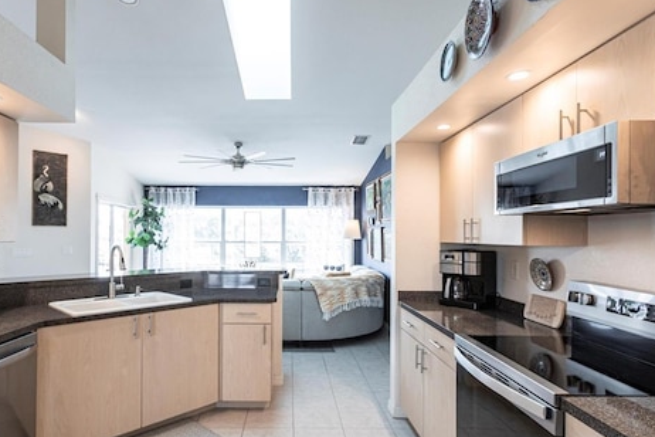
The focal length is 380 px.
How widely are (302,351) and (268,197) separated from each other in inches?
158

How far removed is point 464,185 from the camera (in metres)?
2.54

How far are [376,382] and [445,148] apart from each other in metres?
2.09

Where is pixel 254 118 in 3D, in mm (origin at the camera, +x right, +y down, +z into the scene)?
(-922, -1213, 4738)

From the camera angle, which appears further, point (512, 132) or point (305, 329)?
point (305, 329)

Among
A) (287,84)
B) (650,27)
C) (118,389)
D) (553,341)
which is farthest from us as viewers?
(287,84)

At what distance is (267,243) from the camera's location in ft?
25.5

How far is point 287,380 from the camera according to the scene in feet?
11.2

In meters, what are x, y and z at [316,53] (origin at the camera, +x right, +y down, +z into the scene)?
(-0.12, -1.46, 3.54)

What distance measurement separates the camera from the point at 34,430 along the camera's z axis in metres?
1.77

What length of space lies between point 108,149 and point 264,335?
14.9ft

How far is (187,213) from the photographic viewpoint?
7571 mm

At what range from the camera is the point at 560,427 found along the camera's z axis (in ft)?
3.71

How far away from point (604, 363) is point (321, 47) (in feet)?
9.88

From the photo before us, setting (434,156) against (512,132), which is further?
(434,156)

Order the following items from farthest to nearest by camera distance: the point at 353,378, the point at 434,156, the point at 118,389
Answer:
the point at 353,378 > the point at 434,156 > the point at 118,389

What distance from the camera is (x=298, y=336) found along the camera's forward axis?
4.50 metres

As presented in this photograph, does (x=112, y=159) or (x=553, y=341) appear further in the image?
(x=112, y=159)

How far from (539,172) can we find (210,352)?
2.26 m

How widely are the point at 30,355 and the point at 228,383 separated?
1328mm

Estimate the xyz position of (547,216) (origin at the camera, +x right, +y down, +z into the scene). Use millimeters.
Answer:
(1046, 0, 1980)

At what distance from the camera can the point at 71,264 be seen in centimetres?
495

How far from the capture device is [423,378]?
2267mm
